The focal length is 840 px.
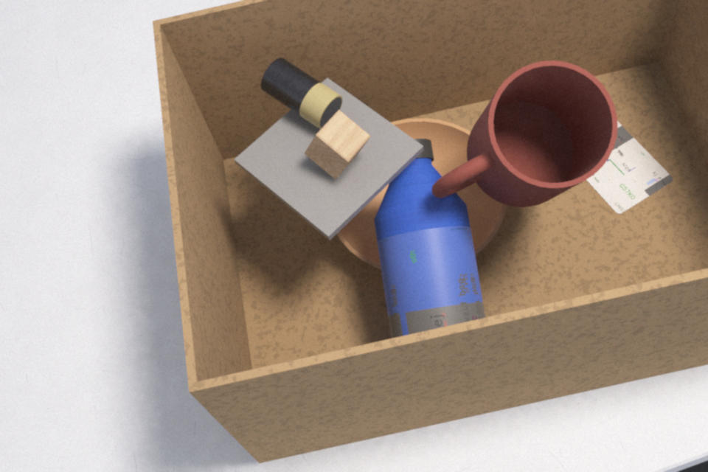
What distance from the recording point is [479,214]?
639 millimetres

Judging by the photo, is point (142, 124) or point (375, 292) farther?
point (142, 124)

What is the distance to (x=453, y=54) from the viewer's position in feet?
2.096

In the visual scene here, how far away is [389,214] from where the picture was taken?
546 mm

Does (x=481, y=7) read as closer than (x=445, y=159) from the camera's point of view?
Yes

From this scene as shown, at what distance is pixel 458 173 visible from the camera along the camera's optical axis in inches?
19.53

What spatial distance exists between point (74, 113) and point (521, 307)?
1.405 feet

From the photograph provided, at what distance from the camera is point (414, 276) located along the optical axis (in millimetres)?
534

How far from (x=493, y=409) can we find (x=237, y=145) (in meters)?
0.294

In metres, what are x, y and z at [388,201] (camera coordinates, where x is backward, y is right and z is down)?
(-0.553, 0.023, -0.023)

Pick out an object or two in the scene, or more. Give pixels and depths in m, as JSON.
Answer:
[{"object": "mug", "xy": [538, 136], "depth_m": 0.572}, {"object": "tile", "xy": [313, 183], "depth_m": 0.545}]

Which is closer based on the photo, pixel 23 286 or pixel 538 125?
pixel 538 125

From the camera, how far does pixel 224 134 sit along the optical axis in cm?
67.3

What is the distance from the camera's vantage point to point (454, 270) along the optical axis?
0.535 meters

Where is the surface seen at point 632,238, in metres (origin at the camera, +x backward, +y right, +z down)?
(-0.627, 0.208, 0.002)

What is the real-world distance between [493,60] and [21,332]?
425mm

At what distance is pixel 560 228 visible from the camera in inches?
25.12

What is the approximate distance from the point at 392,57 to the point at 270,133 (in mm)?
124
